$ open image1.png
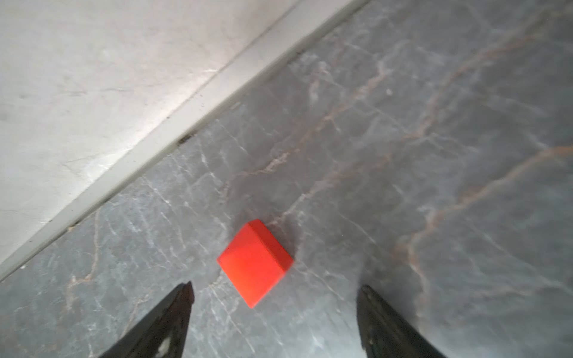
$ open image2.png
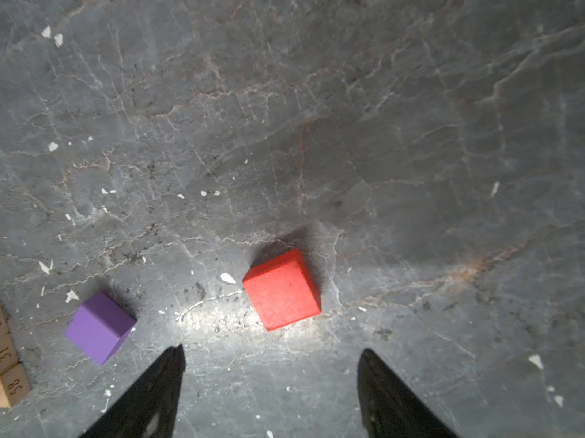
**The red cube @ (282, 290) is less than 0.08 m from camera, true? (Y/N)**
N

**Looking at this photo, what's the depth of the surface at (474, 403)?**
0.141 m

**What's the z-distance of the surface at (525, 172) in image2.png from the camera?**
0.115 m

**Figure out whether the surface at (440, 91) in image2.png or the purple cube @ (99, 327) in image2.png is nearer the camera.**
the surface at (440, 91) in image2.png

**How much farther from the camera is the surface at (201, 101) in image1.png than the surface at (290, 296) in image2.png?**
0.033 m

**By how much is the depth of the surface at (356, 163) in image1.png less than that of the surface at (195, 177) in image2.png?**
0.027 m

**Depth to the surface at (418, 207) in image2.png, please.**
0.121 m

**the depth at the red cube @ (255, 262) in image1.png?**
0.102 m

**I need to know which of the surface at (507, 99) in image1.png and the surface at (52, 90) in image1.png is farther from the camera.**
the surface at (52, 90) in image1.png

